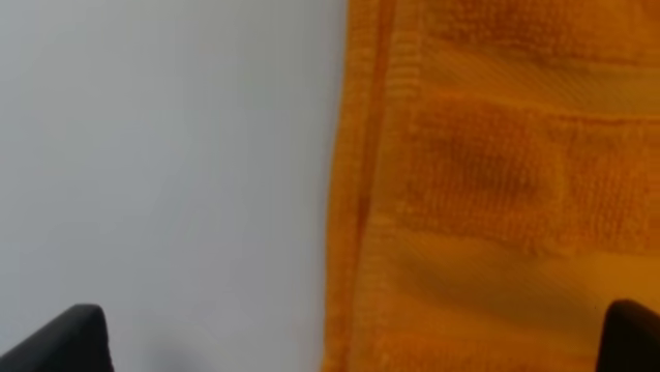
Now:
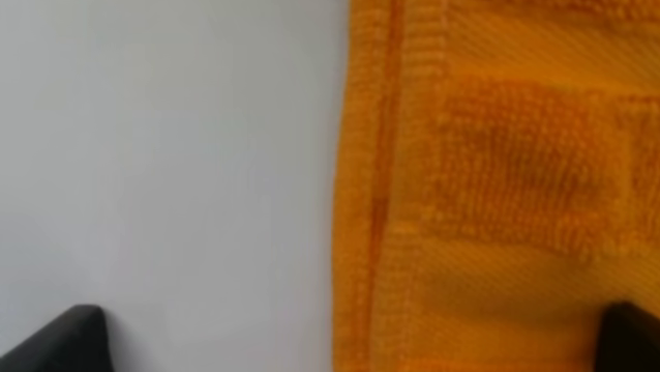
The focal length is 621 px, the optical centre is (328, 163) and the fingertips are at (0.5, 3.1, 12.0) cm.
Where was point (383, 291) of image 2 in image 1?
[364, 272]
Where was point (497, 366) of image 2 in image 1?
[458, 342]
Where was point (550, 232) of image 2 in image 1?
[499, 226]
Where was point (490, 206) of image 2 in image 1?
[450, 203]
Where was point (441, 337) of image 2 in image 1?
[411, 314]
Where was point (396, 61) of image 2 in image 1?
[380, 88]
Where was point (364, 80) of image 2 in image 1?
[355, 103]
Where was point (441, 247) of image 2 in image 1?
[410, 236]
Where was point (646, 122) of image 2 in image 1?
[575, 137]
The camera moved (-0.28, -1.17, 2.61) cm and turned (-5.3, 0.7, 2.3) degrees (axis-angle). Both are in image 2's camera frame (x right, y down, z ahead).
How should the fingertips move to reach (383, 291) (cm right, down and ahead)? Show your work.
Match in image 1: (364, 272)
Lens distortion: small
Without the rotation = (364, 272) rotated by (5.3, -0.7, -2.3) degrees = (359, 212)
Shift in y = 212 − 291 = -79 px
Pixels from centre = 212 − 163 = 49 px
Depth = (focal length × move down − pixels from centre × move ahead) / shift = (621 × (-1.17) − 49 × 2.61) / (-79) = (-726.57 − 127.89) / (-79) = -854.46 / (-79) = 10.8 cm
Right of the camera = (x − centre x) × depth / focal length = (383 − 328) × 10.8 / 621 = 1.0 cm
Down from the camera = (y − centre y) × depth / focal length = (291 − 163) × 10.8 / 621 = 2.2 cm
From the fingertips = (right, down, depth) − fingertips = (1.0, 2.2, 10.8) − (0.5, 3.1, 12.0) = (0.5, -0.9, -1.2) cm
Between the fingers? maybe
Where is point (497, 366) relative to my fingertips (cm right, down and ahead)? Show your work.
Match in image 1: (458, 342)
Lens distortion: small
Without the rotation = (458, 342) rotated by (5.3, -0.7, -2.3) degrees = (453, 276)
Shift in y = 276 − 366 = -90 px
Pixels from centre = 276 − 163 = 113 px
Depth = (focal length × move down − pixels from centre × move ahead) / shift = (621 × (-1.17) − 113 × 2.61) / (-90) = (-726.57 − 294.93) / (-90) = -1021.5 / (-90) = 11.3 cm
Right of the camera = (x − centre x) × depth / focal length = (497 − 328) × 11.3 / 621 = 3.1 cm
Down from the camera = (y − centre y) × depth / focal length = (366 − 163) × 11.3 / 621 = 3.7 cm
From the fingertips = (right, down, depth) − fingertips = (3.1, 3.7, 11.3) − (0.5, 3.1, 12.0) = (2.6, 0.6, -0.7) cm
Between the fingers? maybe
